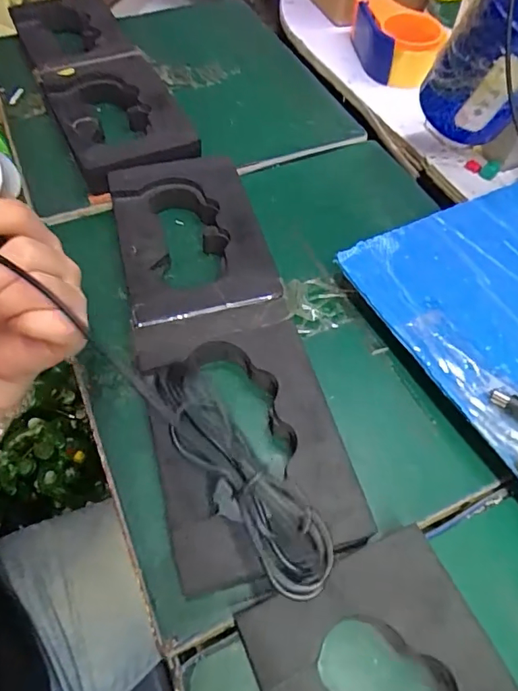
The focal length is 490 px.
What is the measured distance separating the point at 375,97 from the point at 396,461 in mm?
516

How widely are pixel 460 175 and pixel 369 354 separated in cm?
27.5

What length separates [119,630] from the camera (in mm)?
467

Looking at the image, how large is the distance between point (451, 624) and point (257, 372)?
0.204 metres

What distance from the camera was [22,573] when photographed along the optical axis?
1.628 ft

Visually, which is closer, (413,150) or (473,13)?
(473,13)

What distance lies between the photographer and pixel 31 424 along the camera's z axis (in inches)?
38.42

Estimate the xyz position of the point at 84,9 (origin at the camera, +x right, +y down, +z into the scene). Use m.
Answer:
(-0.256, -0.493, 0.724)

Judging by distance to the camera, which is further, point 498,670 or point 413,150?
point 413,150

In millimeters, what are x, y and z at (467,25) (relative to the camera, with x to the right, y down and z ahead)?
(184, -281, 434)

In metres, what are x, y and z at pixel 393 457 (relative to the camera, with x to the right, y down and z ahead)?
(0.103, 0.086, 0.379)

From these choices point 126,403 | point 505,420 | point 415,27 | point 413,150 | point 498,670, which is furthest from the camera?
point 415,27

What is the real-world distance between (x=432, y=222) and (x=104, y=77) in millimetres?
447

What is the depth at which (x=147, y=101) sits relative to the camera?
575 millimetres

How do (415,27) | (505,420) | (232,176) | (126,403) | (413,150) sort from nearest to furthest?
(505,420) → (126,403) → (232,176) → (413,150) → (415,27)

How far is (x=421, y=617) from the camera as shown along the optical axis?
28.6cm

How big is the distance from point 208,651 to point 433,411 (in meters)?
0.240

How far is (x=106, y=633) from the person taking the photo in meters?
0.465

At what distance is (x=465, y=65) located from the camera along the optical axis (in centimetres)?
44.7

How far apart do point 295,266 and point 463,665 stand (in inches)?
14.09

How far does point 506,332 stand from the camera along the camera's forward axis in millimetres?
399

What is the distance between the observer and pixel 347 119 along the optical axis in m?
0.639

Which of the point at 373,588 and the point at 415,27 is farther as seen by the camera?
the point at 415,27
